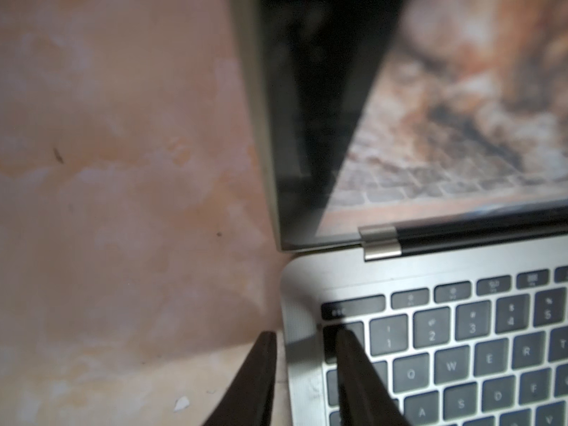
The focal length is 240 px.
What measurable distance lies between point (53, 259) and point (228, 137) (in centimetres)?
7.2

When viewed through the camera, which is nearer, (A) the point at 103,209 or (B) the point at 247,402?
(B) the point at 247,402

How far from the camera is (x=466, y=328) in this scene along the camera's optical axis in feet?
0.30

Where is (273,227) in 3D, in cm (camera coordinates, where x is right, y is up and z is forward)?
(-0.3, -0.5, 8.8)

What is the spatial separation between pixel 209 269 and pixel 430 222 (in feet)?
0.28

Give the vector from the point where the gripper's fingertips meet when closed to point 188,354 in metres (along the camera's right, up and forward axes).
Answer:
(-0.044, -0.002, 0.001)

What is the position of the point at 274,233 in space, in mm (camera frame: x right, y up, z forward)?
(-3, -7, 89)

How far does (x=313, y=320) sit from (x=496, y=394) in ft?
0.30

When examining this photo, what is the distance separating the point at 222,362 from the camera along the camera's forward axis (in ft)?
0.32

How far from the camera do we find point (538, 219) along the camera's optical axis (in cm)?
8.9

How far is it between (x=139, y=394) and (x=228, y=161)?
92 millimetres

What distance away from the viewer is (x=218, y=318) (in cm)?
9.4

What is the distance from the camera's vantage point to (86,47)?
0.259 feet

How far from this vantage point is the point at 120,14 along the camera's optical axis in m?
0.08

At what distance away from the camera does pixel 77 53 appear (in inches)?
3.12

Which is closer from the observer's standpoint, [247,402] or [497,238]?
[247,402]

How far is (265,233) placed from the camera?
0.291 feet

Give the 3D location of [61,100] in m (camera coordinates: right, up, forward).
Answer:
(-0.070, 0.033, 0.081)

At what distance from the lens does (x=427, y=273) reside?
8.8 cm

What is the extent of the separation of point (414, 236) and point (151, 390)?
4.58 inches

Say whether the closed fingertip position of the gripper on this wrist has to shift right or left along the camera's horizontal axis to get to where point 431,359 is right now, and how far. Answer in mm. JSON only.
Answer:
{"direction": "right", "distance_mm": 53}

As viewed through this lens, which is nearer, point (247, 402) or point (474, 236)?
point (247, 402)

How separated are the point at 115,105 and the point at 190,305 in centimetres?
6.9

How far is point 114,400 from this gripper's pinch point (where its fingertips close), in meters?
0.08

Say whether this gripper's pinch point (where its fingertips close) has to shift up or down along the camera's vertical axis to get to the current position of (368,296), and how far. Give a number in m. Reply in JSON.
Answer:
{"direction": "up", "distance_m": 0.020}
